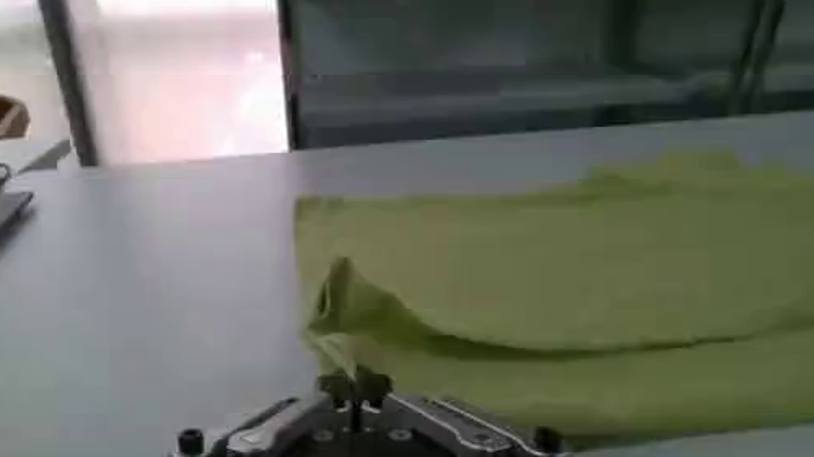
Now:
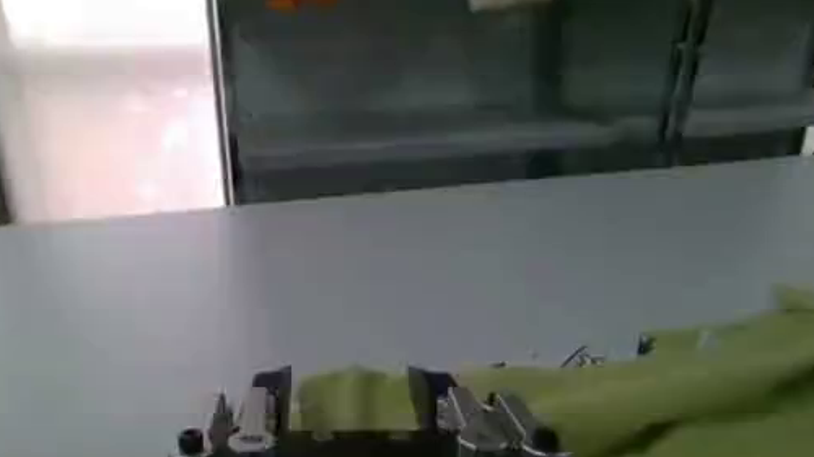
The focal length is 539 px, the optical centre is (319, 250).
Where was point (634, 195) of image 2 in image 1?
[662, 145]
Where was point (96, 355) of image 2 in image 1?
[166, 255]
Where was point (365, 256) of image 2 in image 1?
[391, 191]
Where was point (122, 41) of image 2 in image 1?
[197, 7]
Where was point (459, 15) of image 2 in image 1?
out of view
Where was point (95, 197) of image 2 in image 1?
[172, 155]
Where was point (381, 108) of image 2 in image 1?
[443, 68]
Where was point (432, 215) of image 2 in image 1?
[460, 160]
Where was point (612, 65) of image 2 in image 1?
[694, 19]
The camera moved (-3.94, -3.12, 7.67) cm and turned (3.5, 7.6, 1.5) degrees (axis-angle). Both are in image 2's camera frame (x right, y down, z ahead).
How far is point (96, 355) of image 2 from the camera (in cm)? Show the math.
Match in image 1: (166, 255)
Lens distortion: small
Without the rotation = (166, 255) rotated by (-3.5, -7.6, -1.5) degrees = (85, 294)
Parallax in y = 294 - 355 = -61 px
Pixels from centre = 294 - 250 = 44 px
Depth = (focal length * move down - pixels from centre * move ahead) / parallax = (539 * (-3.12) - 44 * 7.67) / (-61) = (-1681.68 - 337.48) / (-61) = -2019.16 / (-61) = 33.1 cm
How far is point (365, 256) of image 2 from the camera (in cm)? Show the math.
Match in image 1: (391, 191)
Lens distortion: small
Without the rotation = (391, 191) rotated by (-3.5, -7.6, -1.5) degrees = (318, 224)
Parallax in x = 318 - 365 = -47 px
Pixels from centre = 318 - 319 = -1 px
Depth = (focal length * move right - pixels from centre * move ahead) / parallax = (539 * (-3.94) - (-1) * 7.67) / (-47) = (-2123.66 - (-7.67)) / (-47) = -2115.99 / (-47) = 45.0 cm
